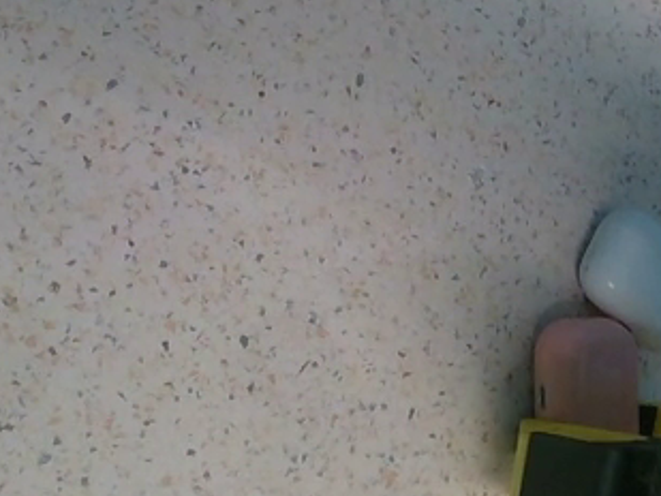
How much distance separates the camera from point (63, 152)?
0.842 ft

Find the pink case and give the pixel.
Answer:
(589, 375)

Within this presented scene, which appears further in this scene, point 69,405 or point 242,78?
point 242,78

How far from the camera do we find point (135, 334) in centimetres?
26.8

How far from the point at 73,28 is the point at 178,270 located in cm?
8.6

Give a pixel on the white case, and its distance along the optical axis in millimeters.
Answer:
[647, 274], 351 millimeters

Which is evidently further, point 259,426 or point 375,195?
point 375,195

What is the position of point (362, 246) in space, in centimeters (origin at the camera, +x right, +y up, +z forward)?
(1.1, 0.1, 31.0)

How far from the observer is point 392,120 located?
1.042ft

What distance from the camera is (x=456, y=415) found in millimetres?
329

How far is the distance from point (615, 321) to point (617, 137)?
0.082 meters

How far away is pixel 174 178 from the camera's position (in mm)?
275

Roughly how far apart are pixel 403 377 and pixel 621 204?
0.434 ft

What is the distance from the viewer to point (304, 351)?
298 mm

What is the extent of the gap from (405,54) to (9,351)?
180 mm

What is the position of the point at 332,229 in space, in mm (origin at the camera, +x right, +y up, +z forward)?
(0, 7, 304)

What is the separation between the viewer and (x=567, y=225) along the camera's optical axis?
0.359 m

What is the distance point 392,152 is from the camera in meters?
0.317

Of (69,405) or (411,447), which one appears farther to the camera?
(411,447)
